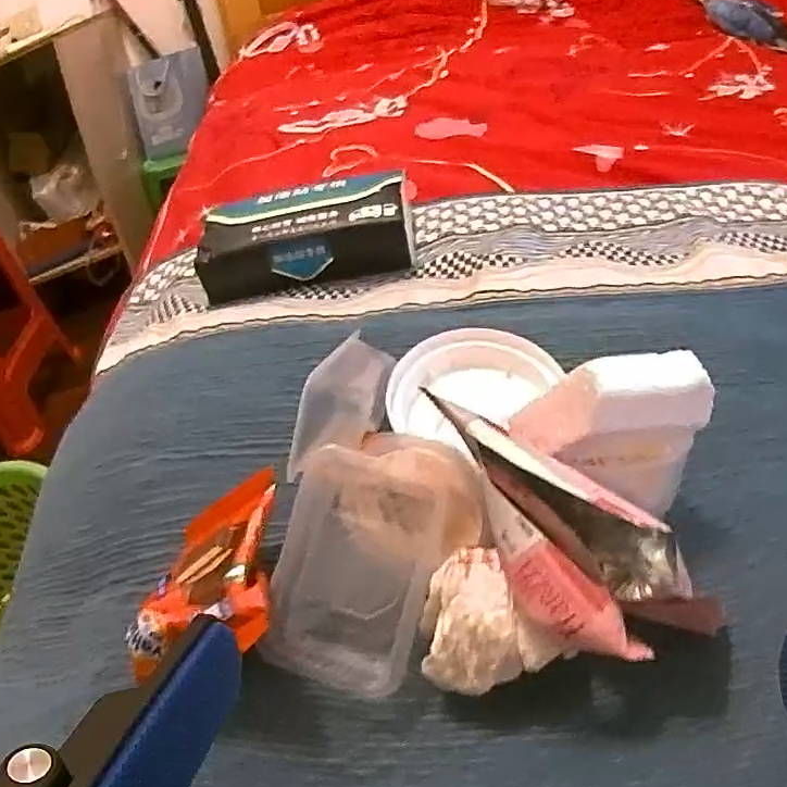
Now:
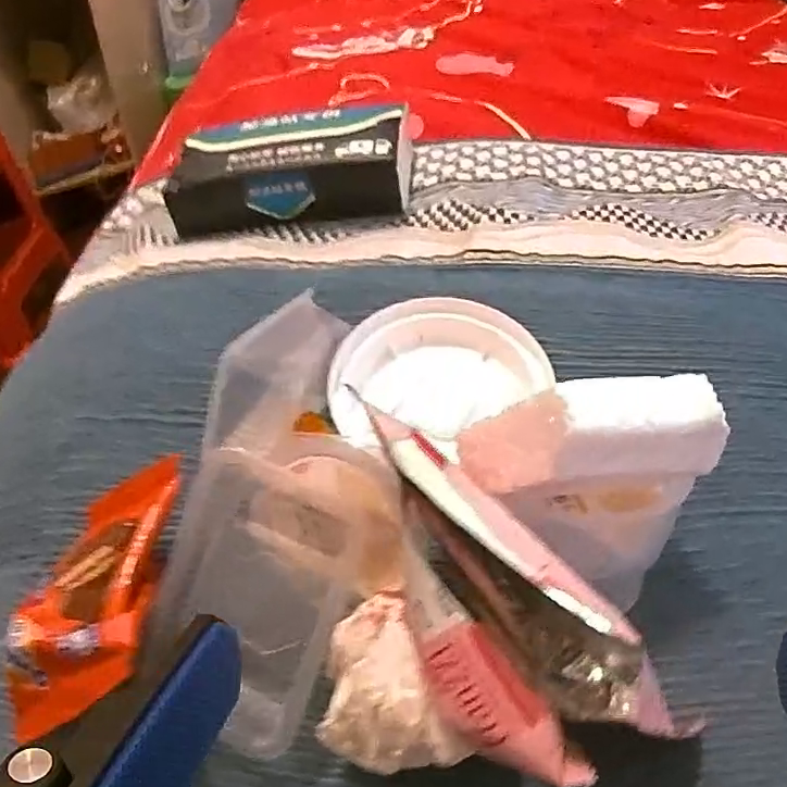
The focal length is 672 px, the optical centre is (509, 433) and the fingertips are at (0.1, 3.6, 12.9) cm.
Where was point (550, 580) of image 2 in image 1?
[603, 500]
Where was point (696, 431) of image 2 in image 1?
[691, 391]
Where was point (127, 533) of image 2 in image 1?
[235, 533]
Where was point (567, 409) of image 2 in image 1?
[596, 378]
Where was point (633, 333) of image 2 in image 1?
[629, 342]
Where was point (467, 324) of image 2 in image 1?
[491, 349]
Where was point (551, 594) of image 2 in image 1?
[606, 508]
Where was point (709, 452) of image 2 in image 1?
[702, 408]
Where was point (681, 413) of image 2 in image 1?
[677, 378]
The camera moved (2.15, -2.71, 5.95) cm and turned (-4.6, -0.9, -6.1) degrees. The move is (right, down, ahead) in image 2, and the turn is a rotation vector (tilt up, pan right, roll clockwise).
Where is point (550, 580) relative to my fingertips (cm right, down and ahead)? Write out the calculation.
Match in image 1: (603, 500)
Lens distortion: small
With the camera's turn undone = (603, 500) rotated by (4.6, 0.9, 6.1) degrees = (608, 456)
Parallax in y = 456 - 580 = -124 px
Pixels from centre = 456 - 433 = 23 px
Depth = (focal length × move down - pixels from centre × move ahead) / parallax = (672 × (-2.71) - 23 × 5.95) / (-124) = (-1821.12 - 136.85) / (-124) = -1957.97 / (-124) = 15.8 cm
Right of the camera = (x - centre x) × depth / focal length = (550 - 509) × 15.8 / 672 = 1.0 cm
Down from the camera = (y - centre y) × depth / focal length = (580 - 433) × 15.8 / 672 = 3.5 cm
From the fingertips = (right, down, depth) - fingertips = (1.0, 3.5, 15.8) - (0.1, 3.6, 12.9) = (0.9, -0.1, 2.9) cm
Between the fingers? no
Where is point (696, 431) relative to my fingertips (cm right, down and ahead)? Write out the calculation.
Match in image 1: (691, 391)
Lens distortion: small
With the camera's turn undone = (691, 391) rotated by (4.6, 0.9, 6.1) degrees = (710, 357)
Parallax in y = 357 - 431 = -74 px
Pixels from centre = 357 - 433 = -76 px
Depth = (focal length × move down - pixels from centre × move ahead) / parallax = (672 × (-2.71) - (-76) × 5.95) / (-74) = (-1821.12 - (-452.2)) / (-74) = -1368.92 / (-74) = 18.5 cm
Right of the camera ≈ 5.3 cm
Down from the camera ≈ -0.1 cm
From the fingertips = (right, down, depth) - fingertips = (5.3, -0.1, 18.5) - (0.1, 3.6, 12.9) = (5.2, -3.7, 5.6) cm
Between the fingers? no
